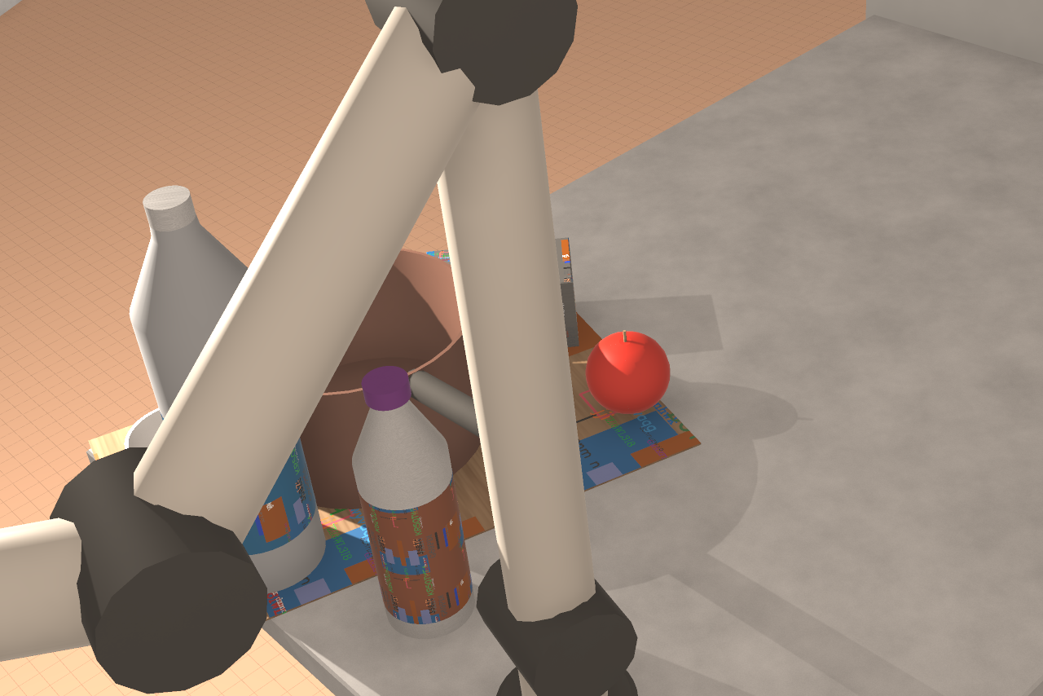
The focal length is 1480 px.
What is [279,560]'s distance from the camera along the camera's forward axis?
3.506 ft

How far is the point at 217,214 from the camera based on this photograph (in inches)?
122.66

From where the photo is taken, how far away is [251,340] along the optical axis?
1.964 ft

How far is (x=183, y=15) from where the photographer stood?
402.0 centimetres

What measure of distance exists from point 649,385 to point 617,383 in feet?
0.086

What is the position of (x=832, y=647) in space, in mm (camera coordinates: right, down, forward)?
(207, 200, 986)

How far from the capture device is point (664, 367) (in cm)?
117.9

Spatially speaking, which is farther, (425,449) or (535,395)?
(425,449)

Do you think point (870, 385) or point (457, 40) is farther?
point (870, 385)

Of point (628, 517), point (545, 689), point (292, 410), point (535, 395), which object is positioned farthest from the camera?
point (628, 517)

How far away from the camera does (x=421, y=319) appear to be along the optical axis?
126.1cm

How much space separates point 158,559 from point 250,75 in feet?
10.615

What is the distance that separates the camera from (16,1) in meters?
4.216

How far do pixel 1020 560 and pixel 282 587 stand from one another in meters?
0.526

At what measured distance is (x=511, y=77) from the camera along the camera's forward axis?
2.104ft

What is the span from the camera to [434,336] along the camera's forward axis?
1.265 meters

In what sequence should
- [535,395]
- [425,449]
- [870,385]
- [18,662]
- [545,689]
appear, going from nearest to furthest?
[535,395]
[545,689]
[425,449]
[870,385]
[18,662]

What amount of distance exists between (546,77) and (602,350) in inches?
21.53

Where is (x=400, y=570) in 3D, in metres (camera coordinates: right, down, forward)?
(-0.081, 0.150, 0.994)

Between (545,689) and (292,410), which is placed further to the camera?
(545,689)

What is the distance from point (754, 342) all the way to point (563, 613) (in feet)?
1.575

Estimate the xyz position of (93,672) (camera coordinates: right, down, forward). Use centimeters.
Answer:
(-60.7, 46.0, 209.6)

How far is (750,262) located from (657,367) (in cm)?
24.0
